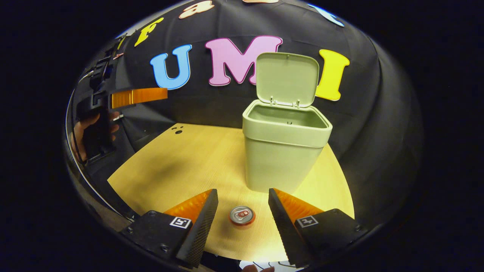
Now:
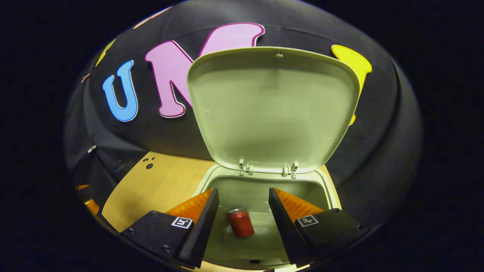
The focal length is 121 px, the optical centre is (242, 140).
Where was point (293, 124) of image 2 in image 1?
[294, 79]
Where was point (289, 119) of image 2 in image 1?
[293, 77]
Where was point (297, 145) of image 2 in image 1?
[297, 89]
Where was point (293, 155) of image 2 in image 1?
[296, 95]
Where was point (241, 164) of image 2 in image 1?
[271, 99]
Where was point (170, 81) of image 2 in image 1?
[224, 62]
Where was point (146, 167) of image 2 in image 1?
[175, 132]
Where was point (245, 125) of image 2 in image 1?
[276, 79]
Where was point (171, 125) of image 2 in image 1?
[214, 93]
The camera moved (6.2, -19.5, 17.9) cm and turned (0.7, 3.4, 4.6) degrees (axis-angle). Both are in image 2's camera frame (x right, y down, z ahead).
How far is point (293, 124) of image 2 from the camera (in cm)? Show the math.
Same point in image 1: (294, 79)
Lens distortion: too large to triangulate
Depth by eye ≈ 13.4 cm
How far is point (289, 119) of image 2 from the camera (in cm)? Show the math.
Same point in image 1: (293, 77)
Lens distortion: too large to triangulate
Depth by eye ≈ 13.1 cm
